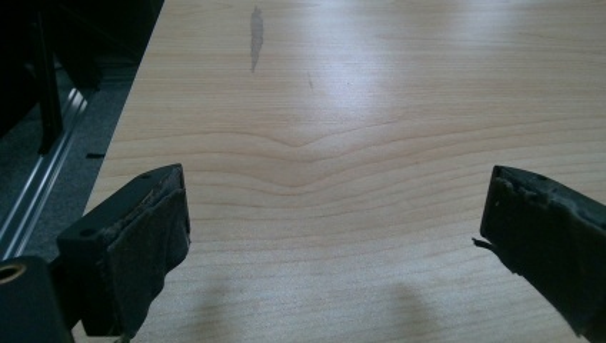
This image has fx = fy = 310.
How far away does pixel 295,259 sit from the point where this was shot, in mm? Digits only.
118
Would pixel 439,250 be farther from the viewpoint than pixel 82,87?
No.
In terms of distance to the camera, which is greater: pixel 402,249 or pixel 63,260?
pixel 402,249
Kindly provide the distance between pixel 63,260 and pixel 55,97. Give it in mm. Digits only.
1296
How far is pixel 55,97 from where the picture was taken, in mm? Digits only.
1045
